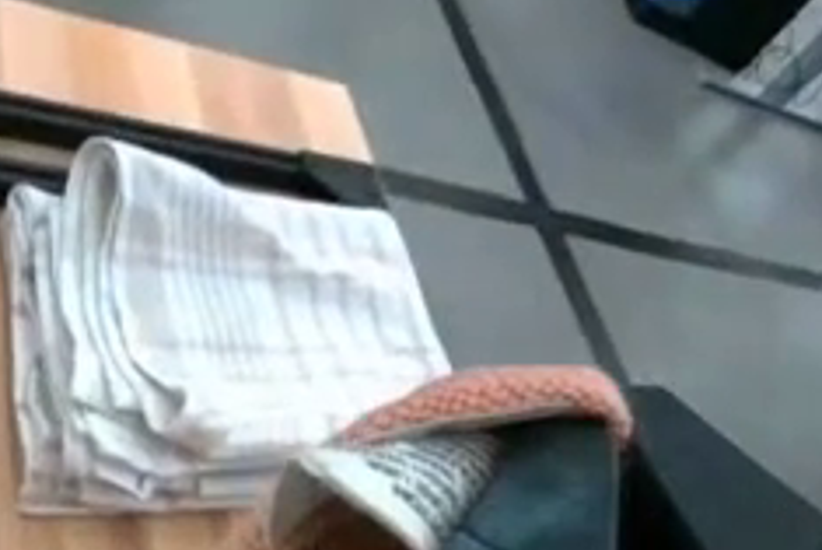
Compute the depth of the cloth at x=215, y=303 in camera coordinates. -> 60.8 cm.
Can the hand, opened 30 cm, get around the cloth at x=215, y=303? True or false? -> True.
